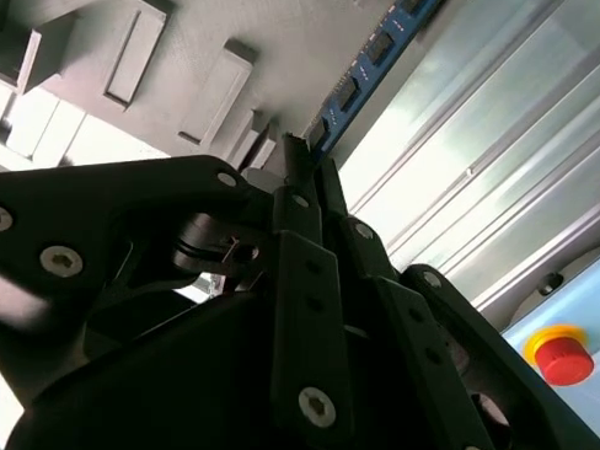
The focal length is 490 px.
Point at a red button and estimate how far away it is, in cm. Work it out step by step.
Location: (566, 363)
Edge pixels: (553, 340), (575, 384)
Size in the image = √((575 − 553)² + (384 − 340)²) = 49 px
Physical size ≈ 2.9 cm
Distance = focal length × physical size / size in the image = 490 × 2.9 / 49 = 29.0 cm
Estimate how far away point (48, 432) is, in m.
0.055
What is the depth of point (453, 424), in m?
0.073
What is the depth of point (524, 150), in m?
0.274
